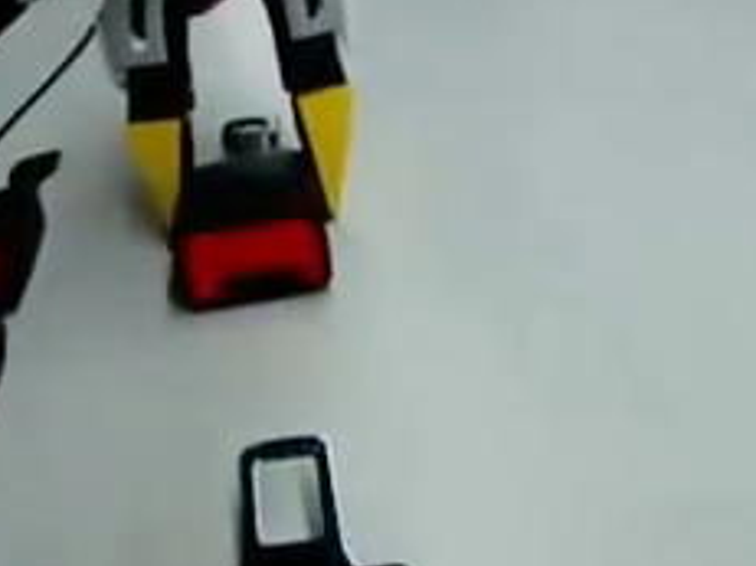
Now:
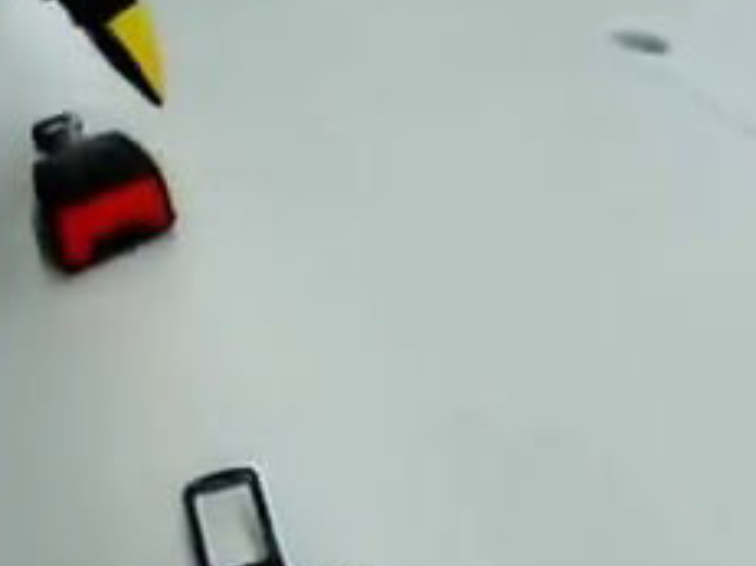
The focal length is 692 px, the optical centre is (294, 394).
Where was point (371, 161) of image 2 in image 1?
[572, 248]
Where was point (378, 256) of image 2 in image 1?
[563, 369]
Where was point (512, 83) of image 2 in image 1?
[735, 184]
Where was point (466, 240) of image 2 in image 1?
[668, 368]
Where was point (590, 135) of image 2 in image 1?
out of view
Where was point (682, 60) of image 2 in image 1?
out of view
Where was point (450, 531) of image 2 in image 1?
out of view
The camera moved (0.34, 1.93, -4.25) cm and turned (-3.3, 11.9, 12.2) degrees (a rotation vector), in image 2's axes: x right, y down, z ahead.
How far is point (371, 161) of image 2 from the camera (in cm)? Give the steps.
In image 1: (572, 248)
Lens distortion: too large to triangulate
Estimated depth: about 29.3 cm
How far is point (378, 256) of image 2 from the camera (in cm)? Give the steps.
In image 1: (563, 369)
Lens distortion: too large to triangulate
Estimated depth: about 25.0 cm
